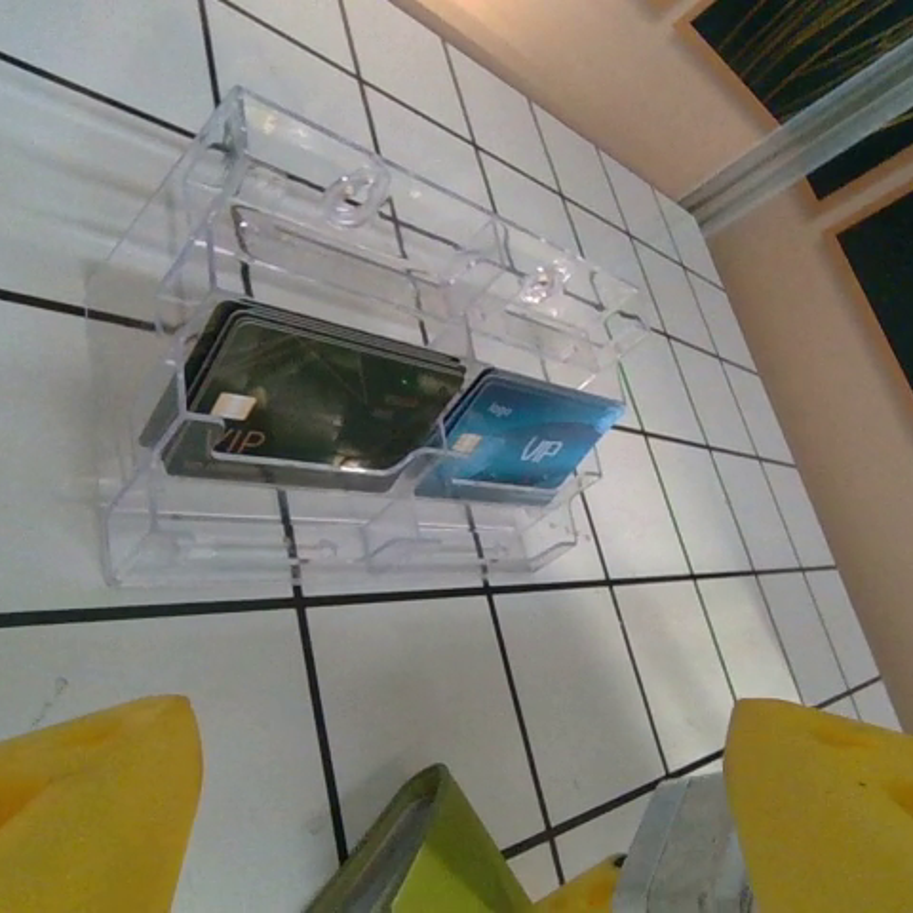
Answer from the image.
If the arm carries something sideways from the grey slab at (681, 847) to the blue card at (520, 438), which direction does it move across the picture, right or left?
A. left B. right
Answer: A
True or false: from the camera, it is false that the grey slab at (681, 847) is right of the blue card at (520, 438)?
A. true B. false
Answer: B
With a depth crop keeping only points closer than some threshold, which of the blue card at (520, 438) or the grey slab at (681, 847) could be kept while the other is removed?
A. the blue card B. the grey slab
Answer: B
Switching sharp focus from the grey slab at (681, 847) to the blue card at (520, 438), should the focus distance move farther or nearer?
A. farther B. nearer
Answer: A
